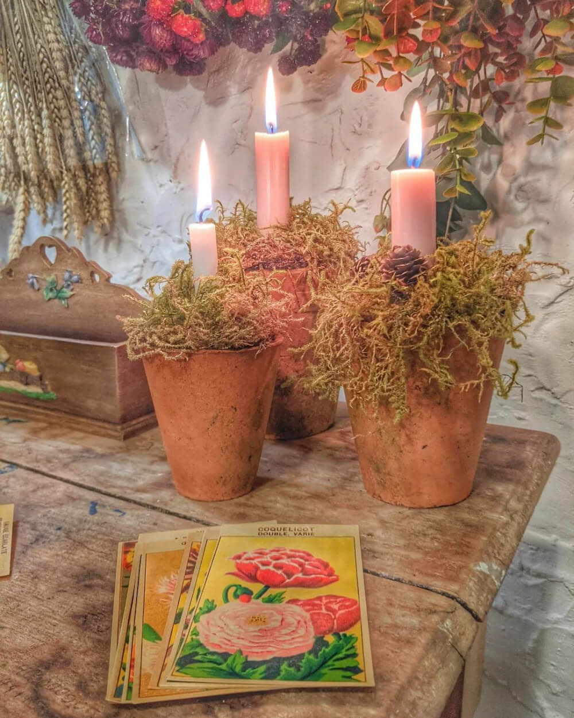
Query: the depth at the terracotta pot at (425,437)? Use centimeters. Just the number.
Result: 54.5
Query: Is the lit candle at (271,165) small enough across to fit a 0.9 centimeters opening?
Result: No
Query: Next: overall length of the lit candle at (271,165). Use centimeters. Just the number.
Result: 10.7
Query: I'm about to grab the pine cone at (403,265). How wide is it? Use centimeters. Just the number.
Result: 2.6
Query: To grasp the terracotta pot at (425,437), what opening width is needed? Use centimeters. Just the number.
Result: 11.8
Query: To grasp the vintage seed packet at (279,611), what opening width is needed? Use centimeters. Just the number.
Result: 8.5
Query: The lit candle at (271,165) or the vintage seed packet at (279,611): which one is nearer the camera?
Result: vintage seed packet
